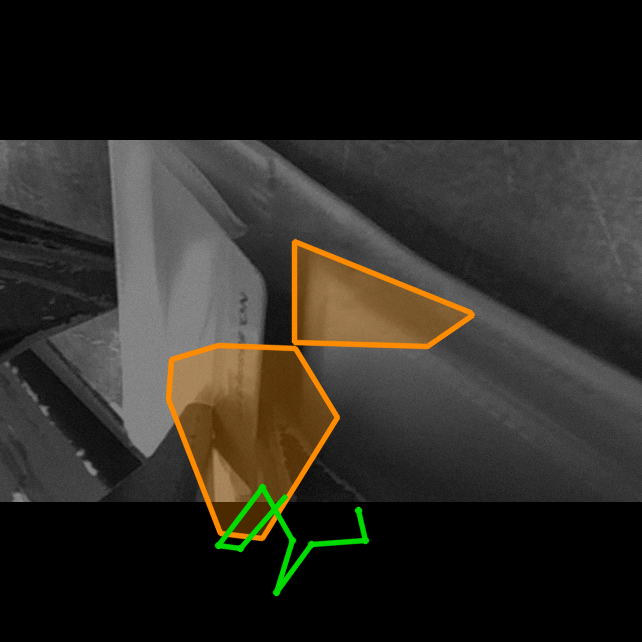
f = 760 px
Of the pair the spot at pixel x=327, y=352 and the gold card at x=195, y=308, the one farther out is the gold card at x=195, y=308.
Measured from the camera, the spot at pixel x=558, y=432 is 9.7 centimeters away.
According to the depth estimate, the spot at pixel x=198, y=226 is 13.7 centimeters from the camera.
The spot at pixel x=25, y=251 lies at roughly 16.6 centimeters from the camera.
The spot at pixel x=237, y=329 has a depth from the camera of 13.1 centimeters.
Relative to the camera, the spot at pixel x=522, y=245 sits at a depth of 10.1 centimeters.
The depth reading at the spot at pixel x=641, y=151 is 8.6 centimeters.
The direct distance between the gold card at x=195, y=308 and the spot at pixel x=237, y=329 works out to 1.8 centimeters.
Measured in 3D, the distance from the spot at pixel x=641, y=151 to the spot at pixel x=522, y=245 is 1.9 centimeters.
